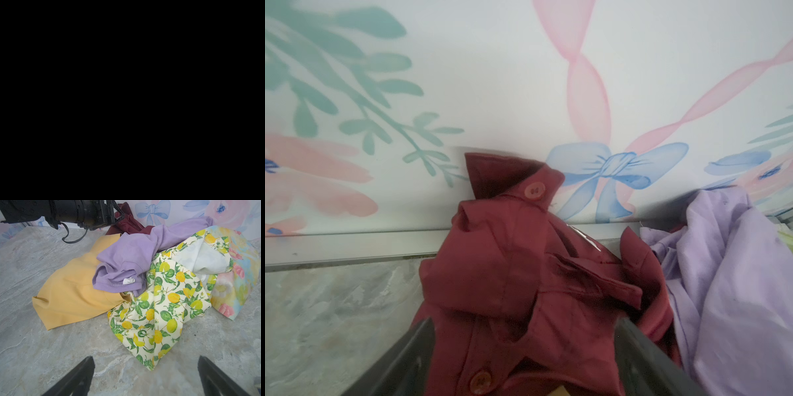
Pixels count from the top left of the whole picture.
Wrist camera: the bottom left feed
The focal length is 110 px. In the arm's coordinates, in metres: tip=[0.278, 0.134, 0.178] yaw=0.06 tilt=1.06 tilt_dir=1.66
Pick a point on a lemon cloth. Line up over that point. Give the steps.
Lemon cloth: at (167, 303)
Going straight down, the gripper lands at: (149, 372)
Error right in the image ≈ 0.039 m
Error up in the image ≈ 0.105 m
Image right, in the arm's axes = (cos(yaw), sin(yaw)) = (cos(0.06), sin(0.06)) = (0.998, 0.060)
Image up, in the arm's axes = (-sin(yaw), cos(yaw)) = (-0.060, 0.998)
Move = error right × image right + error up × image up = 0.039 × (0.998, 0.060) + 0.105 × (-0.060, 0.998) = (0.033, 0.107) m
Target = tip + move = (0.278, 0.134) + (0.033, 0.107) = (0.311, 0.241) m
Distance to move = √(0.033² + 0.107²) = 0.112 m
Lined up already (within 0.02 m)? 0.112 ≥ 0.02, so no
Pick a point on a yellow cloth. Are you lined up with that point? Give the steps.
Yellow cloth: at (73, 296)
Going straight down, the gripper lands at: (149, 372)
Error right in the image ≈ -0.169 m
Error up in the image ≈ 0.138 m
Image right, in the arm's axes = (cos(yaw), sin(yaw)) = (cos(0.06), sin(0.06)) = (0.998, 0.060)
Image up, in the arm's axes = (-sin(yaw), cos(yaw)) = (-0.060, 0.998)
Move = error right × image right + error up × image up = -0.169 × (0.998, 0.060) + 0.138 × (-0.060, 0.998) = (-0.177, 0.128) m
Target = tip + move = (0.278, 0.134) + (-0.177, 0.128) = (0.101, 0.262) m
Distance to move = √((-0.177)² + 0.128²) = 0.218 m
Lined up (within 0.02 m)? 0.218 ≥ 0.02, so no
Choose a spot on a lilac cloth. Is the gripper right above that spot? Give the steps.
Lilac cloth: at (133, 251)
Going straight down, the gripper lands at: (149, 372)
Error right in the image ≈ -0.032 m
Error up in the image ≈ 0.234 m
Image right, in the arm's axes = (cos(yaw), sin(yaw)) = (cos(0.06), sin(0.06)) = (0.998, 0.060)
Image up, in the arm's axes = (-sin(yaw), cos(yaw)) = (-0.060, 0.998)
Move = error right × image right + error up × image up = -0.032 × (0.998, 0.060) + 0.234 × (-0.060, 0.998) = (-0.046, 0.232) m
Target = tip + move = (0.278, 0.134) + (-0.046, 0.232) = (0.232, 0.366) m
Distance to move = √((-0.046)² + 0.232²) = 0.237 m
Lined up (within 0.02 m)? 0.237 ≥ 0.02, so no
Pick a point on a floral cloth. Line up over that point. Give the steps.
Floral cloth: at (241, 268)
Going straight down, the gripper lands at: (149, 372)
Error right in the image ≈ 0.239 m
Error up in the image ≈ 0.203 m
Image right, in the arm's axes = (cos(yaw), sin(yaw)) = (cos(0.06), sin(0.06)) = (0.998, 0.060)
Image up, in the arm's axes = (-sin(yaw), cos(yaw)) = (-0.060, 0.998)
Move = error right × image right + error up × image up = 0.239 × (0.998, 0.060) + 0.203 × (-0.060, 0.998) = (0.226, 0.217) m
Target = tip + move = (0.278, 0.134) + (0.226, 0.217) = (0.504, 0.351) m
Distance to move = √(0.226² + 0.217²) = 0.313 m
Lined up already (within 0.02 m)? 0.313 ≥ 0.02, so no
